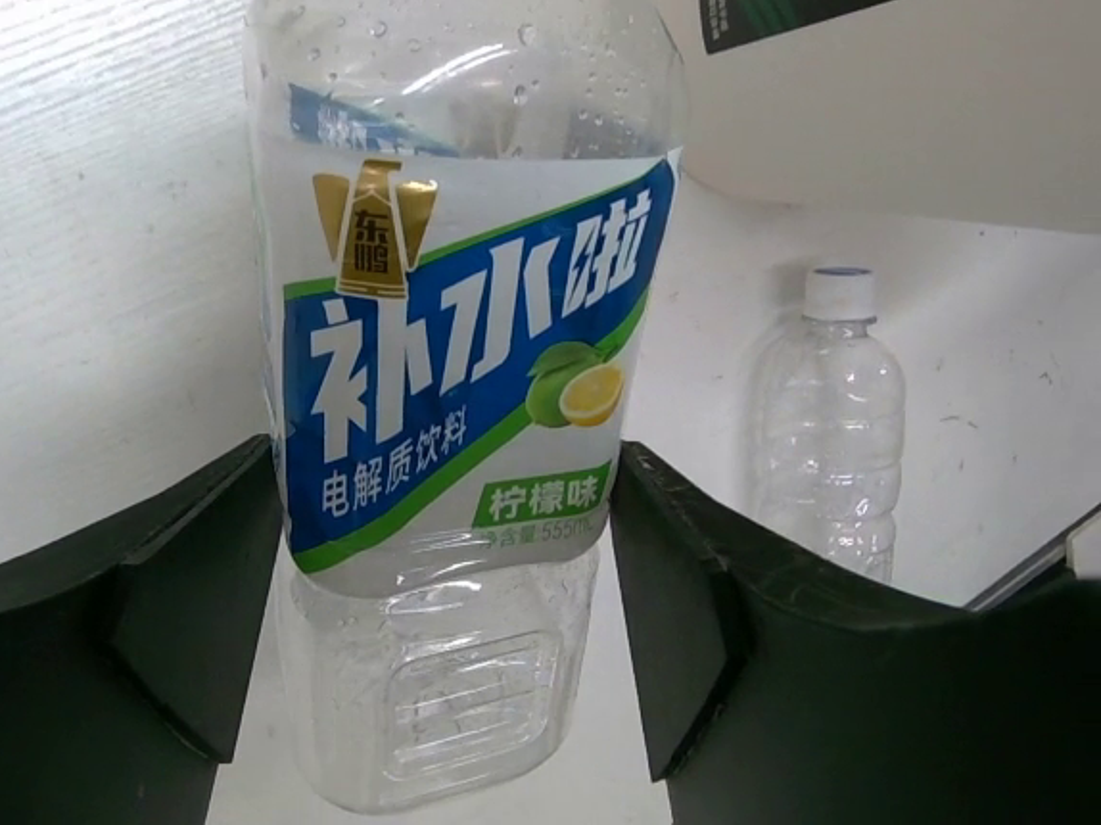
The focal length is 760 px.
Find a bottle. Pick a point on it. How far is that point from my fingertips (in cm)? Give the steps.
Where the fingertips would meet: at (445, 456), depth ≈ 14.9 cm
Bottle: at (829, 446), depth ≈ 35.4 cm
Ahead = object depth - fingertip depth = 35.4 - 14.9 = 20.5 cm
Right of the fingertips ≈ 17.4 cm
Down from the fingertips ≈ 1.8 cm
Straight-line distance = √(ahead² + right² + down²) = √(20.5² + 17.4² + 1.8²) = 26.9 cm
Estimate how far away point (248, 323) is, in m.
0.283
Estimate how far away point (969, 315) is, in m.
0.437
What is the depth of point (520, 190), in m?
0.094
